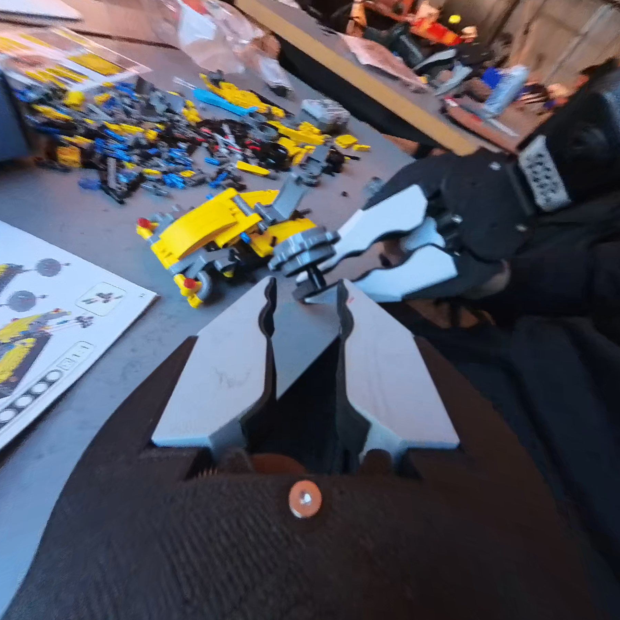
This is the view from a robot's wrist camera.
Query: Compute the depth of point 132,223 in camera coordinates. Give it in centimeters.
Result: 23.2 centimeters
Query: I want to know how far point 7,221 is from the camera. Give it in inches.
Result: 7.6 inches
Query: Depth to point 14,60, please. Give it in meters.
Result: 0.309 meters
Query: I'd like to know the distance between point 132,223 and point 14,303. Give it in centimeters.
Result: 10.1 centimeters
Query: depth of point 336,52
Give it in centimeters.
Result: 61.3 centimeters
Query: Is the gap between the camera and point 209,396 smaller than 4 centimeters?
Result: nope
